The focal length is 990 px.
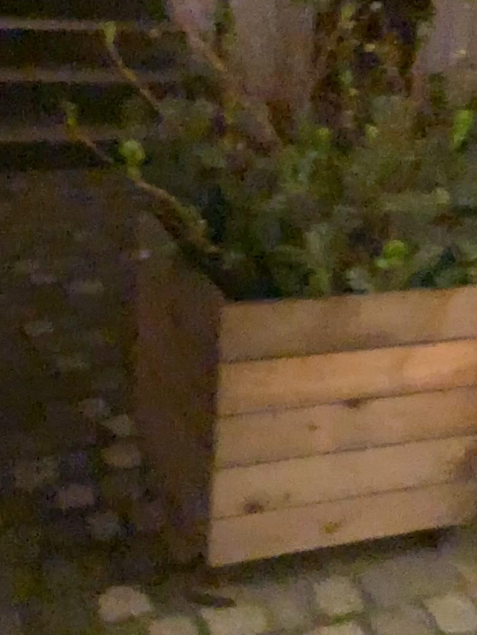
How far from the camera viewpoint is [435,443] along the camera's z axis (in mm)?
1731

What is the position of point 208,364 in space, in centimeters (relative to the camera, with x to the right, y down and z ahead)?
(-5, 7, 158)

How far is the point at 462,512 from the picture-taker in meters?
1.84

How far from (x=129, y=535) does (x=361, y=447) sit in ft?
1.62

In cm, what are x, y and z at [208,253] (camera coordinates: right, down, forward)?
(-5, -11, 173)

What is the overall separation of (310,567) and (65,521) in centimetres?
48

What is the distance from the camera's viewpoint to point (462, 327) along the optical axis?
1658mm

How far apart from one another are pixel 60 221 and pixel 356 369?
184 cm

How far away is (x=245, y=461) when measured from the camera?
5.28ft

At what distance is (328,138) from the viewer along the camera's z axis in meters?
1.59

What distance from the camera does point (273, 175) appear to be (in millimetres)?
1635

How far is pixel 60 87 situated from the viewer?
13.2 feet

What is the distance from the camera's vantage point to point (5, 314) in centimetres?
265

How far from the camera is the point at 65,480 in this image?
2.01m

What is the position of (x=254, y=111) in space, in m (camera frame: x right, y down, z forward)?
(0.03, -0.35, 1.66)
